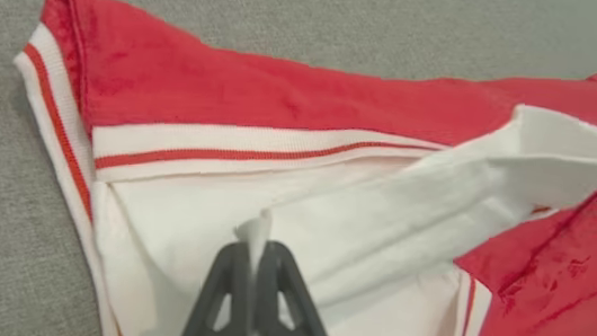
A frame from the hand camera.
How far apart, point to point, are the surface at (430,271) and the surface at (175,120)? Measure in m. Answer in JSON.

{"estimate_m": 0.115}

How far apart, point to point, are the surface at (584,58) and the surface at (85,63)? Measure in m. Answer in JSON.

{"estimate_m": 0.402}

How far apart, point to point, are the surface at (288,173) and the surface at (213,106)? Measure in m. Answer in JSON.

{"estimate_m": 0.037}

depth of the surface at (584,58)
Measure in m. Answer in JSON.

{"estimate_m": 0.450}

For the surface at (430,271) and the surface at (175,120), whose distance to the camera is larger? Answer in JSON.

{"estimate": "surface at (430,271)"}

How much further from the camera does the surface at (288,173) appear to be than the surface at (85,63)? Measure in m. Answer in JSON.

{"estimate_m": 0.038}

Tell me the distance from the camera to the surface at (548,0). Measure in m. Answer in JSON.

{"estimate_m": 0.481}

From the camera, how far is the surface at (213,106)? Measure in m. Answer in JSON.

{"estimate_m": 0.191}

